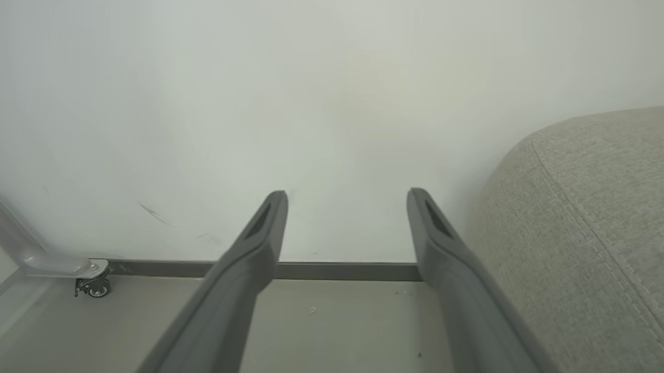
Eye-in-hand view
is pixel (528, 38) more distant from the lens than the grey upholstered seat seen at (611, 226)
Yes
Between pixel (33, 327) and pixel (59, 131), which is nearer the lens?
Going with pixel (59, 131).
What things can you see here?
Two grey gripper fingers, a white wall with a dark baseboard, a grey floor, a rounded grey fabric piece of furniture, and a caster wheel on a light frame.
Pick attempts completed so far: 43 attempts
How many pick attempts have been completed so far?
43 attempts
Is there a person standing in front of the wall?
No, nobody is there.
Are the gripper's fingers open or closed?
Open
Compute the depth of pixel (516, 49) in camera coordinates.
Around 29.7 cm.
